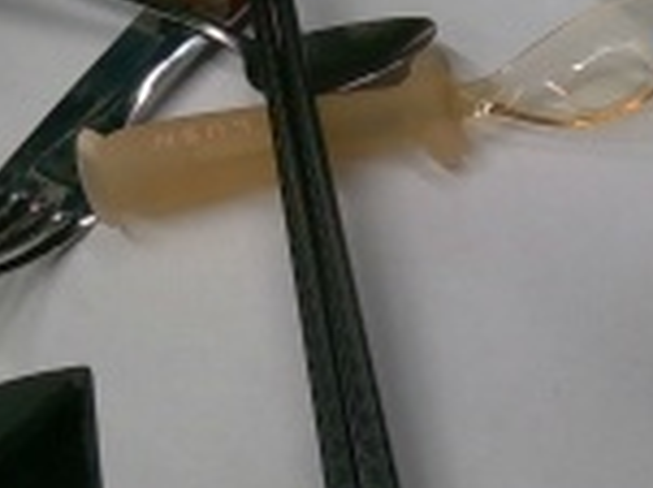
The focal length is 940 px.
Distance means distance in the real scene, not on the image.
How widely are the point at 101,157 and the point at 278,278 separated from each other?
1.78 inches

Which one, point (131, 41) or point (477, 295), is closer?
point (477, 295)

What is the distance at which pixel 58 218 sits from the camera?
213 mm

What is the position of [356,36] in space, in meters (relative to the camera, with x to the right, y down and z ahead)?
(0.007, -0.045, 0.213)

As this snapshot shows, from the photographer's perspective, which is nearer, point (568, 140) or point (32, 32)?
point (568, 140)

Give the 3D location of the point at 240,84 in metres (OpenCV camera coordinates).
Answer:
(-0.020, -0.037, 0.232)

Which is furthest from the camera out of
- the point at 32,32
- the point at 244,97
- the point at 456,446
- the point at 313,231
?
the point at 32,32

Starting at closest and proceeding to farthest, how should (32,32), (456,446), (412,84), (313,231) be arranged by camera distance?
1. (456,446)
2. (313,231)
3. (412,84)
4. (32,32)

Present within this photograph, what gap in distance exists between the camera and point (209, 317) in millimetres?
187

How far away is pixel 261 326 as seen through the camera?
0.596ft

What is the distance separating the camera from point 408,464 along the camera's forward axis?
15.3 cm

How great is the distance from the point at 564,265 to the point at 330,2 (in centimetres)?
10.8

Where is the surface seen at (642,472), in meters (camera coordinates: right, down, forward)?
(0.050, 0.036, 0.140)

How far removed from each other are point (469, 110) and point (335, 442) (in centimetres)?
8.2

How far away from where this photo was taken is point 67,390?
8.8 centimetres

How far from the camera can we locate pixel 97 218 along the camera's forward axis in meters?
0.21

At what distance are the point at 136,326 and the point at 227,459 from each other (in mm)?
40

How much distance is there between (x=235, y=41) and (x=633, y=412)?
0.14 meters

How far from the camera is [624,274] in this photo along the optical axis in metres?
0.17

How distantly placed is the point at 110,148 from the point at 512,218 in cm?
8.3

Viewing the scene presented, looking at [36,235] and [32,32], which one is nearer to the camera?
[36,235]

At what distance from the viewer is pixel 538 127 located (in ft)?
0.65

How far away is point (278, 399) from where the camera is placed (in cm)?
16.9
